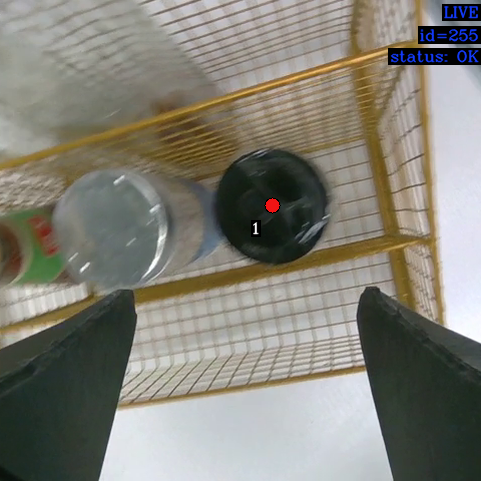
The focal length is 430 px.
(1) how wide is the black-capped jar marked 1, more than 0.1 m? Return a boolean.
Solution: False
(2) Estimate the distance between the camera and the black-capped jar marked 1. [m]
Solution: 0.220 m
